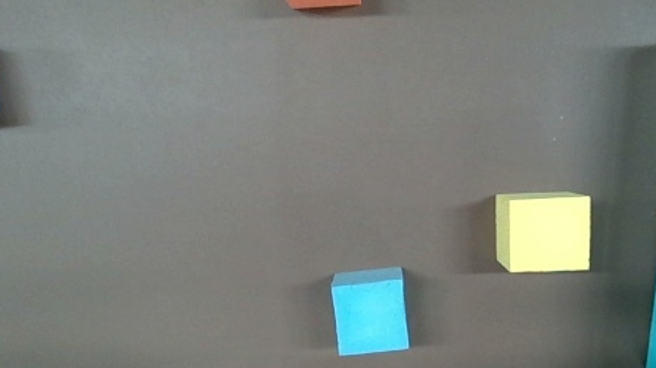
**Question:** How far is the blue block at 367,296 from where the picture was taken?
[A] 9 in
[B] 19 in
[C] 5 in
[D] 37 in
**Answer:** B

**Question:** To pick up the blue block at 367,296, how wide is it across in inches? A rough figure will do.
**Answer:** 2 in

